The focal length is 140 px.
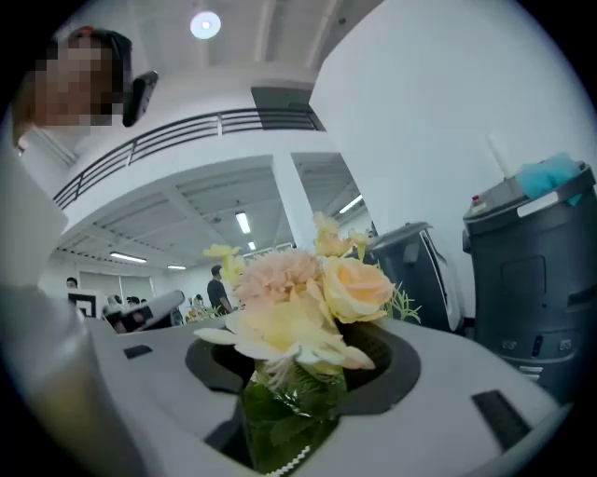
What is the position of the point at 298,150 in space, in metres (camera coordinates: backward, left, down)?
(-1.595, 0.026, -1.117)

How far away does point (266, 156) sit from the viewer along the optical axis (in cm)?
147.8

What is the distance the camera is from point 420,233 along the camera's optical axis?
0.702 m

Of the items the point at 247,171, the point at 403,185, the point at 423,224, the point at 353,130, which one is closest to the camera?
the point at 423,224

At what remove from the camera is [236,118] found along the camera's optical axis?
1.718 meters

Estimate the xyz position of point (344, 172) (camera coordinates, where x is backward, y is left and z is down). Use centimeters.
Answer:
(-285.0, -97.6, -146.6)

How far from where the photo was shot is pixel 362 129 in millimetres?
1346

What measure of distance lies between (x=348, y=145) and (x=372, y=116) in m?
0.505

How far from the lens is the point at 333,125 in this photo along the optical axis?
1.707m

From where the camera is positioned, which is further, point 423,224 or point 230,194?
point 230,194

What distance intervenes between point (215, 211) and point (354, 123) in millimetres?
2844

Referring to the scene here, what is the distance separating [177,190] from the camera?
5.260 feet

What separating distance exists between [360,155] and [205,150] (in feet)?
6.048

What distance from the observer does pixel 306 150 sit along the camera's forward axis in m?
1.629

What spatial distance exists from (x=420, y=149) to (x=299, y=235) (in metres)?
1.380

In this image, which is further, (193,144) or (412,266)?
(193,144)

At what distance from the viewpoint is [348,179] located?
318.4 centimetres

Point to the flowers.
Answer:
[303, 298]
